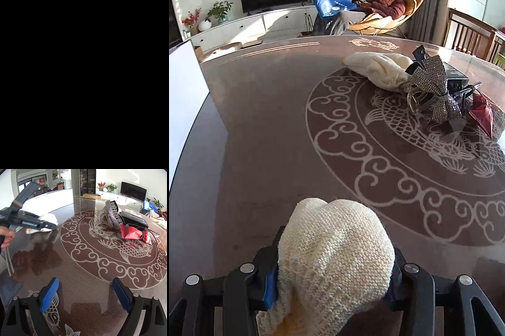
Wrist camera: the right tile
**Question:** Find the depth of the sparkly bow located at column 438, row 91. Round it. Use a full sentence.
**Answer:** The distance from the camera to the sparkly bow located at column 438, row 91 comes out to 17 centimetres.

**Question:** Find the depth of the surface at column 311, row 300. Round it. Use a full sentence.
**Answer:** The distance from the camera to the surface at column 311, row 300 comes out to 7 centimetres.

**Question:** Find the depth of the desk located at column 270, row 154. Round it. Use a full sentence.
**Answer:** The distance from the camera to the desk located at column 270, row 154 comes out to 18 centimetres.

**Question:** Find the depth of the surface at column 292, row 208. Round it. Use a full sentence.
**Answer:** The distance from the camera to the surface at column 292, row 208 comes out to 14 centimetres.

